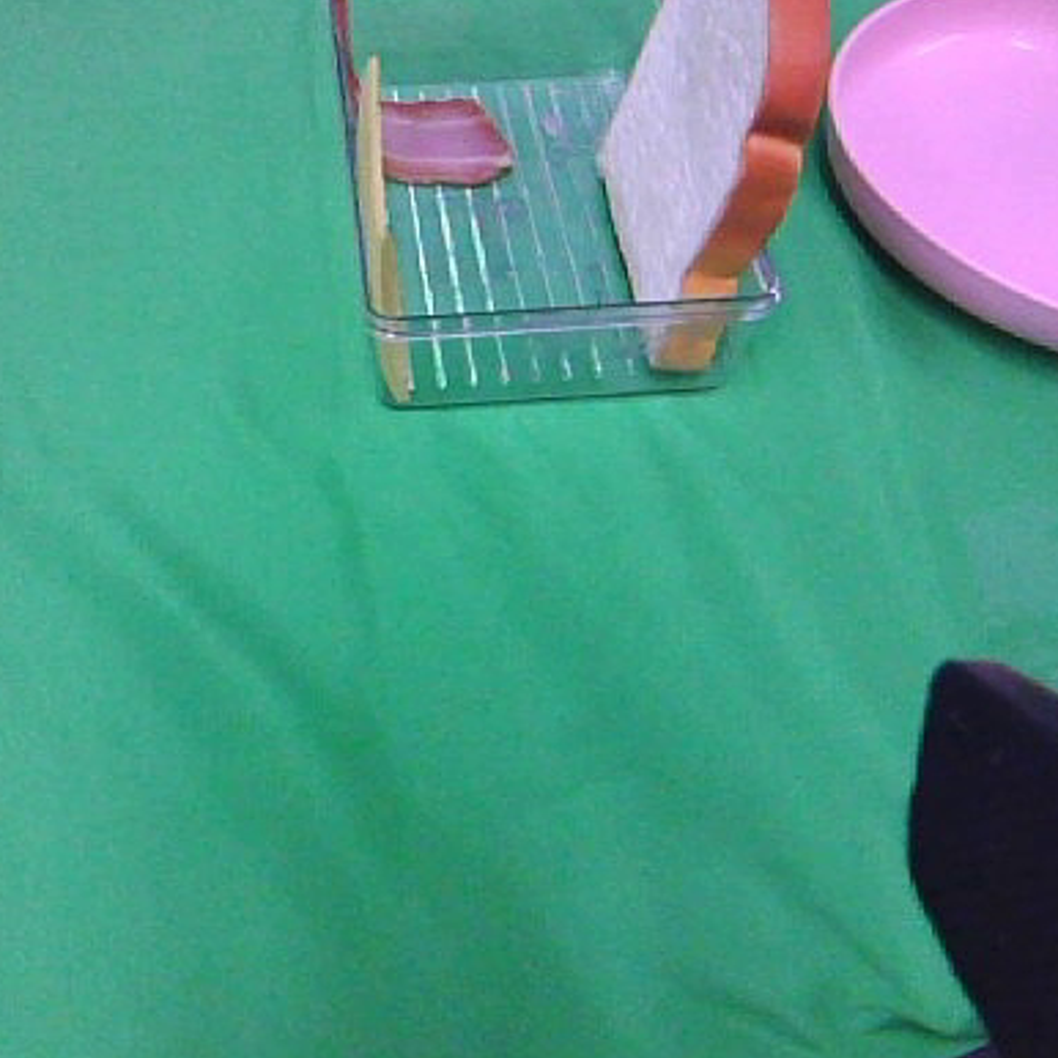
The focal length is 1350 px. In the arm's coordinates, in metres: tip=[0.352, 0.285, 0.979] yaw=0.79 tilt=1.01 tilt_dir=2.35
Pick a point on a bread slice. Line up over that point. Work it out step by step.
Bread slice: pixel (719, 105)
Where the gripper would land: below the picture
Offset right in the picture ≈ 0.113 m
Offset up in the picture ≈ 0.279 m
Picture right, in the arm's axes = (cos(yaw), sin(yaw)) = (cos(0.79), sin(0.79)) = (0.704, 0.710)
Picture up, in the arm's axes = (-sin(yaw), cos(yaw)) = (-0.710, 0.704)
Move = offset right × picture right + offset up × picture up = 0.113 × (0.704, 0.710) + 0.279 × (-0.710, 0.704) = (-0.119, 0.277) m
New position = tip + move = (0.352, 0.285) + (-0.119, 0.277) = (0.233, 0.562) m
Length of the move = √((-0.119)² + 0.277²) = 0.301 m
Already lined up (within 0.02 m)? 0.301 ≥ 0.02, so no
